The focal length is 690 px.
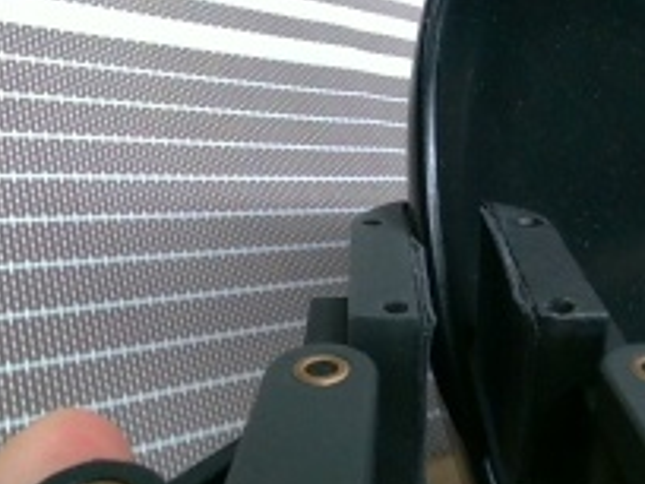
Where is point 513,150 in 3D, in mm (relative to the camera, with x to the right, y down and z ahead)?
(46, -22, 161)

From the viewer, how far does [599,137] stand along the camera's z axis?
17.9cm

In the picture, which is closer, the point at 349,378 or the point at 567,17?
the point at 349,378

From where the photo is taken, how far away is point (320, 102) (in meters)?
0.265

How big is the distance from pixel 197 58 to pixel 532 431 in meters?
0.196

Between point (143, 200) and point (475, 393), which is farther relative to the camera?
point (143, 200)

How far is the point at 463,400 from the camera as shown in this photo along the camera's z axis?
0.090 metres

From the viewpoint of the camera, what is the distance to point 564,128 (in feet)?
0.570

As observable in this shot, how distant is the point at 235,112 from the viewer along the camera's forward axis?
0.789 feet

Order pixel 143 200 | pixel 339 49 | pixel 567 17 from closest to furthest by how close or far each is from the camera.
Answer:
pixel 567 17 → pixel 143 200 → pixel 339 49

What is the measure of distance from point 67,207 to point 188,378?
0.188 ft

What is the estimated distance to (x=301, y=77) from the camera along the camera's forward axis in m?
0.265

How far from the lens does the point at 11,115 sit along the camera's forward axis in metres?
0.197

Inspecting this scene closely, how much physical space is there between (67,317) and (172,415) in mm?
37

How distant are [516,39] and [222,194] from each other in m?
0.104

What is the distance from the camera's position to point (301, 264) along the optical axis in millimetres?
230

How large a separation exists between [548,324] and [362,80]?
224mm

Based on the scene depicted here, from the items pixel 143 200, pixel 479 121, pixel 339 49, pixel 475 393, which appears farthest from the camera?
pixel 339 49

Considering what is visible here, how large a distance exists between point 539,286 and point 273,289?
14.7 cm

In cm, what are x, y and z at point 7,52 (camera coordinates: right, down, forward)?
(-9.0, -5.5, 20.4)

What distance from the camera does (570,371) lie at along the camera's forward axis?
2.93 inches

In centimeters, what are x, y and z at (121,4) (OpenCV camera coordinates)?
(-6.6, -7.9, 23.3)

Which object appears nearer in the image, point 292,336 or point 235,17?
point 292,336
